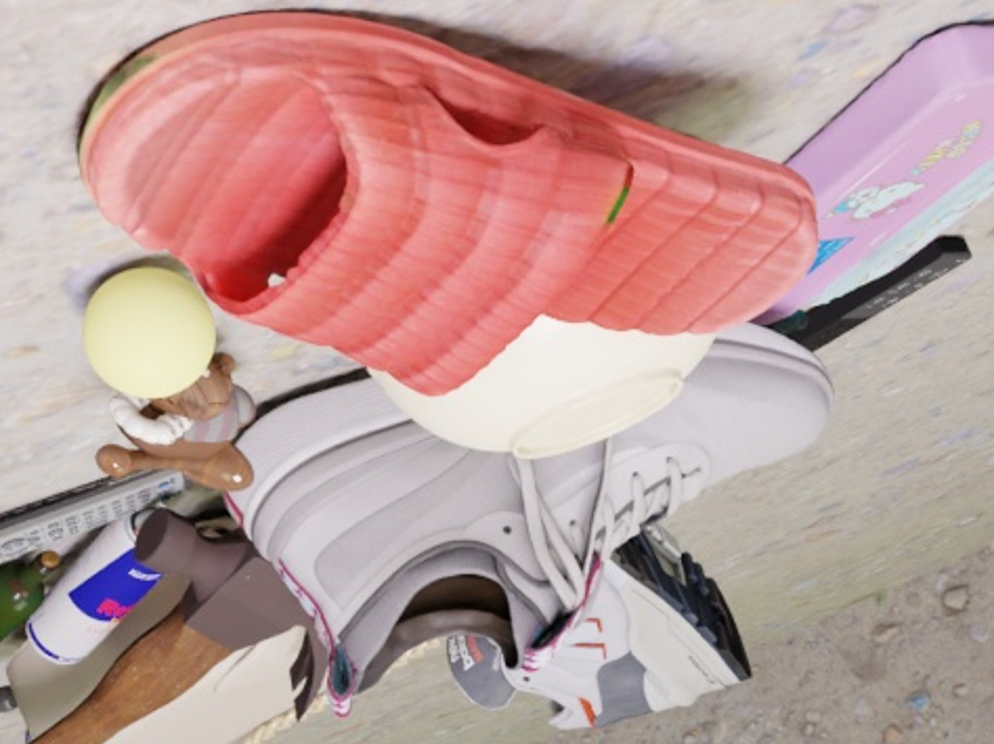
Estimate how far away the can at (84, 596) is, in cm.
85.4
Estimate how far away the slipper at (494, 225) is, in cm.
54.9
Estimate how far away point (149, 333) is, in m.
0.570
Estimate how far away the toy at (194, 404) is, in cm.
67.6
